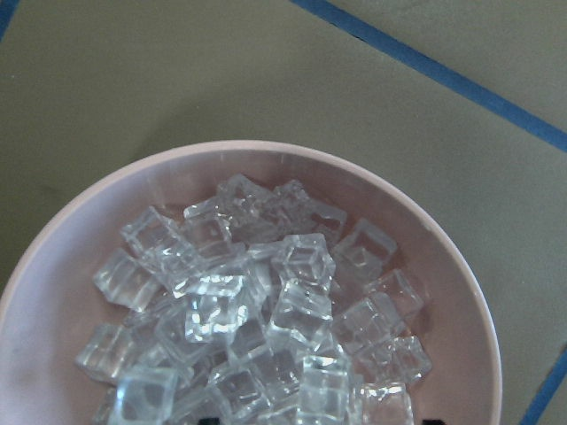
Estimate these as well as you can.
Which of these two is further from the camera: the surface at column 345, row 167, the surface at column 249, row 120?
The surface at column 249, row 120.
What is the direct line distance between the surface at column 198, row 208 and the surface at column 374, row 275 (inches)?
3.7 inches.
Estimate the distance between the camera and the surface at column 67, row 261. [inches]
7.1 inches.
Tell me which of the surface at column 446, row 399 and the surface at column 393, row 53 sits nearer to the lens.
The surface at column 446, row 399.
